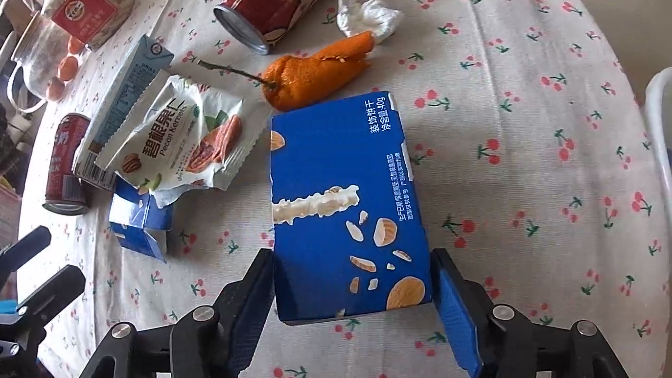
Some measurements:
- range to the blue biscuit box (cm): 11.1
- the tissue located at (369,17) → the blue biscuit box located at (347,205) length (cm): 11.9
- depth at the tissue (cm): 16.3
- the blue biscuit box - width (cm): 5.5
